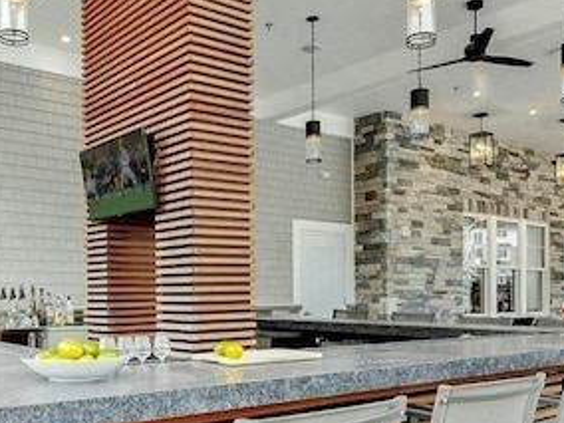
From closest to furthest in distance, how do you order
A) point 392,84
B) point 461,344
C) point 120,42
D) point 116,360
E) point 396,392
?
point 116,360 < point 396,392 < point 461,344 < point 120,42 < point 392,84

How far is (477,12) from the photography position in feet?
23.2

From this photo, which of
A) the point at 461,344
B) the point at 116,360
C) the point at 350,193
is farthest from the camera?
the point at 350,193

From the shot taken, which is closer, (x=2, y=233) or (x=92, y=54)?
(x=92, y=54)

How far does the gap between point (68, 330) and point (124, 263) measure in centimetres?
167

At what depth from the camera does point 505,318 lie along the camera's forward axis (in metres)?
8.15

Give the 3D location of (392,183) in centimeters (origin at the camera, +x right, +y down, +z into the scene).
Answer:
(158, -38, 1033)

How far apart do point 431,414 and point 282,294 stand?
7573 mm

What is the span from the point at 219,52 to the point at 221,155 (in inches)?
27.0

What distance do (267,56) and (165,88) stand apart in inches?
142

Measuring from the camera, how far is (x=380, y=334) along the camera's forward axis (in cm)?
583

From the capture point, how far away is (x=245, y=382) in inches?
73.2

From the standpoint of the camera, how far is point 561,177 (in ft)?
31.8

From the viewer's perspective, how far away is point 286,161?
9922mm

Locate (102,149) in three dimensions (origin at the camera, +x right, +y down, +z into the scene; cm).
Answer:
(-136, -46, 514)

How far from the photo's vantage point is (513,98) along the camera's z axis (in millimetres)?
9814

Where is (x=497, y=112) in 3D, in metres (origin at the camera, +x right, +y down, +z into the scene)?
(3.08, -1.40, 10.53)

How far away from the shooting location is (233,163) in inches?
181

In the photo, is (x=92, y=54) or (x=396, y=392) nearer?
(x=396, y=392)

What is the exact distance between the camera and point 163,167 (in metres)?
4.61

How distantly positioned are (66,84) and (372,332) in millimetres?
4329

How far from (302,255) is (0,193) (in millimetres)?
4454

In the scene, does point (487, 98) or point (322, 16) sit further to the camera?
point (487, 98)
